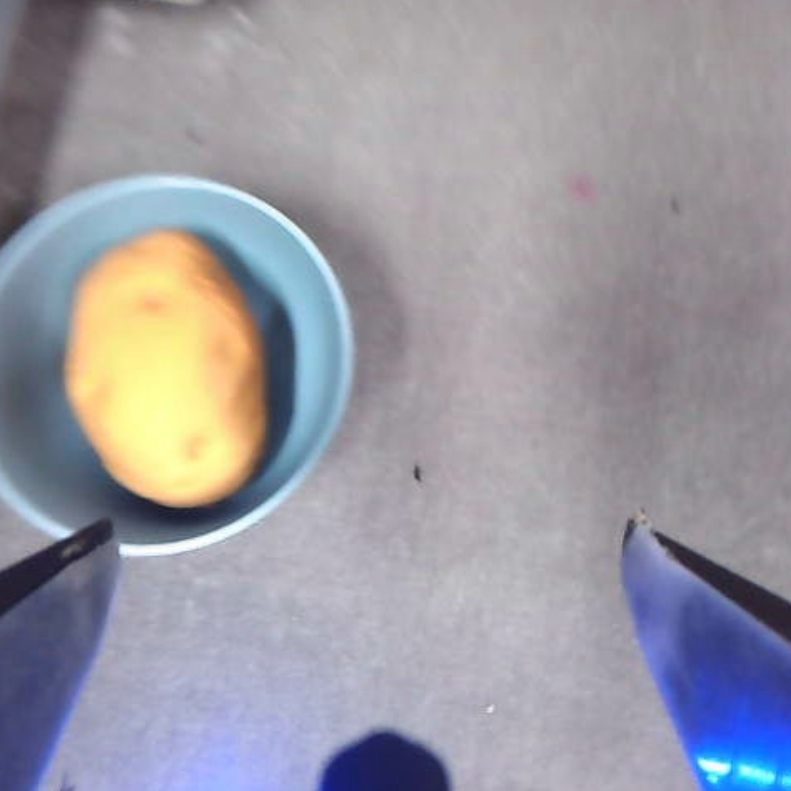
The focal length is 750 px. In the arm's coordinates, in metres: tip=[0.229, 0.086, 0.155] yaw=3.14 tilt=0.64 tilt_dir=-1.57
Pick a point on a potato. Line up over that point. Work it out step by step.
Potato: at (164, 351)
Spot straight below the gripper: (369, 571)
Offset right in the image ≈ -0.066 m
Offset up in the image ≈ 0.065 m
Image right, in the arm's axes = (cos(yaw), sin(yaw)) = (cos(3.14), sin(3.14)) = (-1.000, 0.002)
Image up, in the arm's axes = (-sin(yaw), cos(yaw)) = (-0.002, -1.000)
Move = offset right × image right + offset up × image up = -0.066 × (-1.000, 0.002) + 0.065 × (-0.002, -1.000) = (0.066, -0.065) m
New position = tip + move = (0.229, 0.086) + (0.066, -0.065) = (0.295, 0.021) m
Length of the move = √(0.066² + (-0.065)²) = 0.093 m
Already lined up (within 0.02 m)? 0.093 ≥ 0.02, so no
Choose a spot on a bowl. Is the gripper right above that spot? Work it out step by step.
Bowl: at (27, 443)
Spot straight below the gripper: (369, 571)
Offset right in the image ≈ -0.113 m
Offset up in the image ≈ 0.039 m
Image right, in the arm's axes = (cos(yaw), sin(yaw)) = (cos(3.14), sin(3.14)) = (-1.000, 0.002)
Image up, in the arm's axes = (-sin(yaw), cos(yaw)) = (-0.002, -1.000)
Move = offset right × image right + offset up × image up = -0.113 × (-1.000, 0.002) + 0.039 × (-0.002, -1.000) = (0.113, -0.039) m
New position = tip + move = (0.229, 0.086) + (0.113, -0.039) = (0.342, 0.047) m
Length of the move = √(0.113² + (-0.039)²) = 0.120 m
Lined up (within 0.02 m)? 0.120 ≥ 0.02, so no
